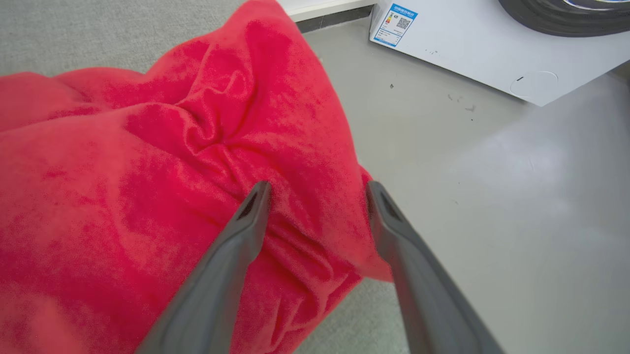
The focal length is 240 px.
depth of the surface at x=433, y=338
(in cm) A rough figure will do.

Approximately 5 cm.

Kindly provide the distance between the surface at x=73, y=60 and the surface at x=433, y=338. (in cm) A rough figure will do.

I get 22 cm.

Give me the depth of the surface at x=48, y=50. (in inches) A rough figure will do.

That's 5 in.

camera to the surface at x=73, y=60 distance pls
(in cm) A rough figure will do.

Its depth is about 14 cm.

